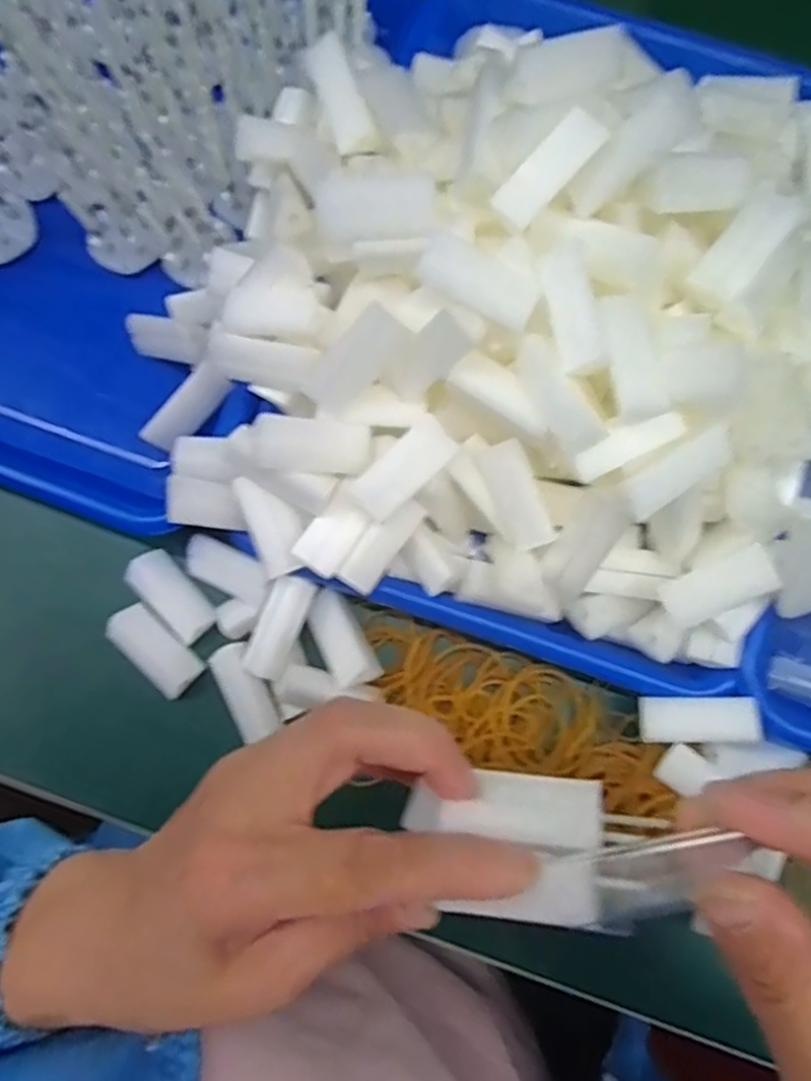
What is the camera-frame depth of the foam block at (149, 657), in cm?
33.3
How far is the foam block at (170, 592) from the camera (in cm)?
33.4
